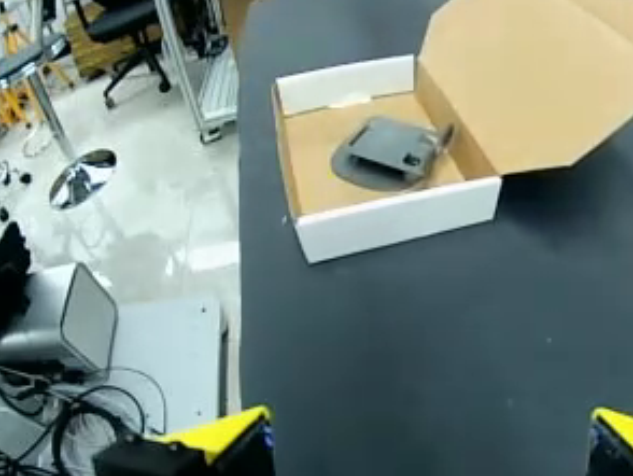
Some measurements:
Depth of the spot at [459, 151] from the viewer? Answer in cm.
35.6
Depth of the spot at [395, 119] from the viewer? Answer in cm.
42.1
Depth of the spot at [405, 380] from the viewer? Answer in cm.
25.4
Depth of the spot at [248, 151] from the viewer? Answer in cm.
43.1
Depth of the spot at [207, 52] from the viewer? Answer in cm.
234.8
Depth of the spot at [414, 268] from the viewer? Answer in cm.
30.6
